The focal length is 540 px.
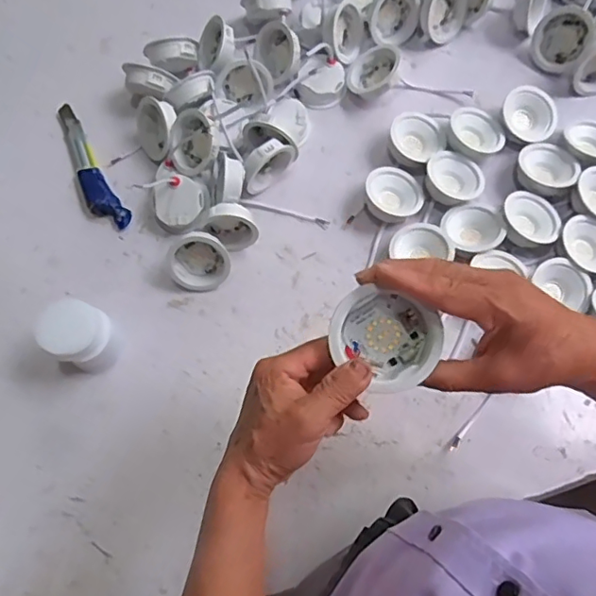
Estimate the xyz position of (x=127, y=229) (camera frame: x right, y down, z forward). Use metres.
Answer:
(-0.215, -0.084, 0.677)

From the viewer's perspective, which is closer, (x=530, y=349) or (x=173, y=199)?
(x=530, y=349)

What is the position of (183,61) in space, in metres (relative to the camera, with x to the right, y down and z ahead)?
(-0.151, -0.308, 0.732)

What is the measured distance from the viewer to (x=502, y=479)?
58.4 cm

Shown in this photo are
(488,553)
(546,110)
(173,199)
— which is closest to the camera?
(488,553)

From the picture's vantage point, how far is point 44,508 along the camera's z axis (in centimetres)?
56.0

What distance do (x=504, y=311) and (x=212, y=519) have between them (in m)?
0.217

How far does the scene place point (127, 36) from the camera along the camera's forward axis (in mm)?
791

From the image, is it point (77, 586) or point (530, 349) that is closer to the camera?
point (530, 349)

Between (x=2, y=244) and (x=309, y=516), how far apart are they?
503mm

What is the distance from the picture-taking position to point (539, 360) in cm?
33.6

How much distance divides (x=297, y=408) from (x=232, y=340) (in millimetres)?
317

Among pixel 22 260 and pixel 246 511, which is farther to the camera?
pixel 22 260

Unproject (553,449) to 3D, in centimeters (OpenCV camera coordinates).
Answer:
(28.2, 16.8, 59.5)

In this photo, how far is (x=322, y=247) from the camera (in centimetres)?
67.9

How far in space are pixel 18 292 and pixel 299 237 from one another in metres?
0.353

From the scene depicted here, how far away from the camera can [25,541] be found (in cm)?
54.6

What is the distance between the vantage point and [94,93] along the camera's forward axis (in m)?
0.749

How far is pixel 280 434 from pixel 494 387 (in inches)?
5.51

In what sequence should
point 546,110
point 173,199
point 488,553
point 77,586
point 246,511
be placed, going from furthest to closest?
point 546,110 > point 173,199 > point 77,586 > point 246,511 > point 488,553

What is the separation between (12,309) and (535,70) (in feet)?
2.465

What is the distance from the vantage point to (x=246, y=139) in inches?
27.48

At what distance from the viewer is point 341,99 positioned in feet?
2.440
